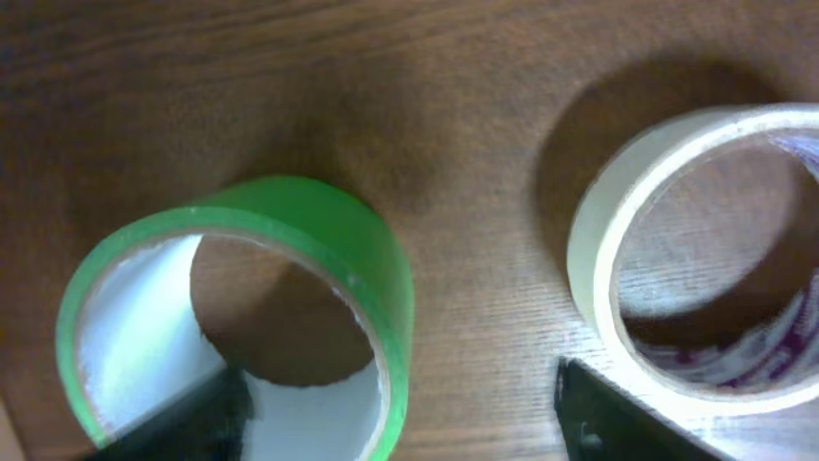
What's the distance between the gripper's fingertips and the green-rimmed tape roll at 135,351?
0.083 meters
So how far away from us is the cream-coloured paper tape roll at 758,377 in this picture?
0.131 meters
Looking at the image, is the cream-coloured paper tape roll at 758,377 situated on the gripper's left or right?
right
